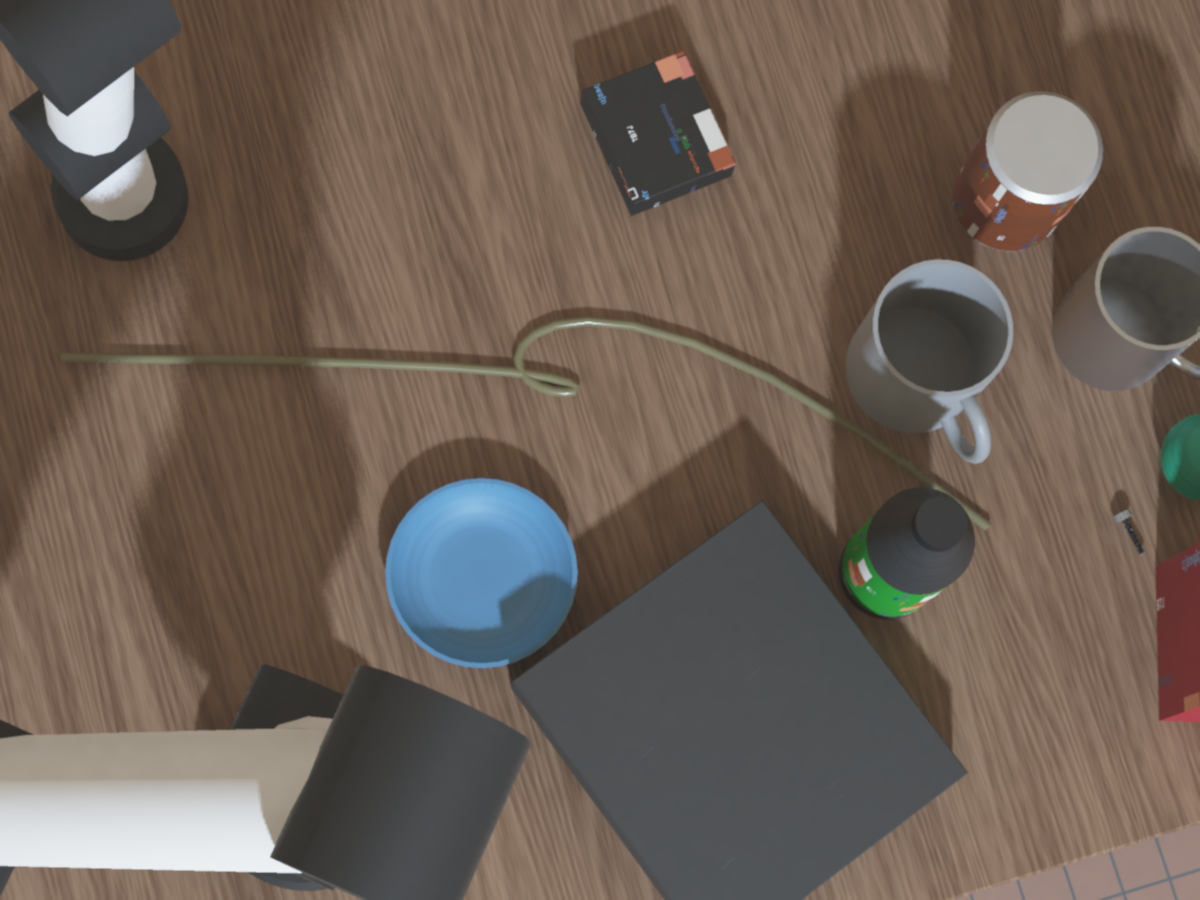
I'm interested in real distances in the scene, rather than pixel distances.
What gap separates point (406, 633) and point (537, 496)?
0.12 meters

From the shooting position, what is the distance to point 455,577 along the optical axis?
1.52 m

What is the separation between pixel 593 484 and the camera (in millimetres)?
1542

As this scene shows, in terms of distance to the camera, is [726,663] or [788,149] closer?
[726,663]

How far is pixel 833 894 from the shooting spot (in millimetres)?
1496

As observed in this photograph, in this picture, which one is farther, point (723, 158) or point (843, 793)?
point (723, 158)

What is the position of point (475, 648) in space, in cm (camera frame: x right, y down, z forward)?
(-7.8, 12.5, 150.4)

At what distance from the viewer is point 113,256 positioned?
60.60 inches

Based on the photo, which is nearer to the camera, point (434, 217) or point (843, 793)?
point (843, 793)

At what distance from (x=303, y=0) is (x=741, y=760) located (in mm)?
583

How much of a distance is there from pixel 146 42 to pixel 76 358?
16.55 inches

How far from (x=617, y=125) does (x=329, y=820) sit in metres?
0.61

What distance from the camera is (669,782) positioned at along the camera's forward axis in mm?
1459

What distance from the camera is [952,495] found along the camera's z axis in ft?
5.08

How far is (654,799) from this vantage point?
57.33 inches

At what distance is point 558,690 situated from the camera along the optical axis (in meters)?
1.47

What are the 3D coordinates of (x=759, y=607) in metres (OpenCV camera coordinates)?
(0.099, 0.098, 1.485)
